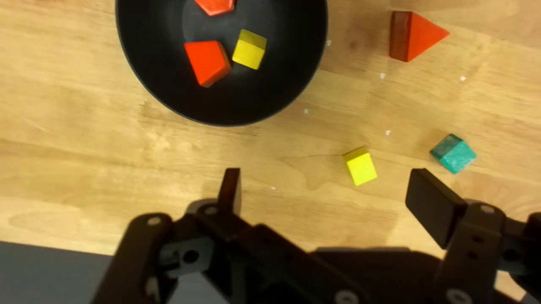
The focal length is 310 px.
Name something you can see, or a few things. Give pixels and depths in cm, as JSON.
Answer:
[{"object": "angular red block", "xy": [206, 63], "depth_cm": 28.7}, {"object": "small yellow cube-like block", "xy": [250, 48], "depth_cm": 30.6}]

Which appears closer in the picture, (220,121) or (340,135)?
(220,121)

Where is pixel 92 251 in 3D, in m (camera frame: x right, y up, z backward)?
(-0.241, -0.132, -0.418)

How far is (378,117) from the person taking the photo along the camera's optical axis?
1.200ft

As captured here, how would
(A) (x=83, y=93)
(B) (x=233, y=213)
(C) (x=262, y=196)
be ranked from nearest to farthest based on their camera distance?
1. (B) (x=233, y=213)
2. (A) (x=83, y=93)
3. (C) (x=262, y=196)

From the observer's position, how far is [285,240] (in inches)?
3.58

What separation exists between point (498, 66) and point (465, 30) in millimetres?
61

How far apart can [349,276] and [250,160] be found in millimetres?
301

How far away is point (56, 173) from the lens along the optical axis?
370 millimetres

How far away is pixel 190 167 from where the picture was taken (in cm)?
37.7

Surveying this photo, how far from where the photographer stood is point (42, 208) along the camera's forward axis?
388 millimetres

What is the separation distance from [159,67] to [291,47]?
0.129 m

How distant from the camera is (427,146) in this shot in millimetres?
385

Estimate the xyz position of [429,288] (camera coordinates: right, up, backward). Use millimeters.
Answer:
(37, -32, -73)

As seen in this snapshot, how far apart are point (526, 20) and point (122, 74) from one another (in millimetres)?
433

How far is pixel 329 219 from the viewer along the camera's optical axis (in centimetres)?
42.1

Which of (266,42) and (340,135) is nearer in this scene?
(266,42)

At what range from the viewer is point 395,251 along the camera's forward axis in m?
0.096
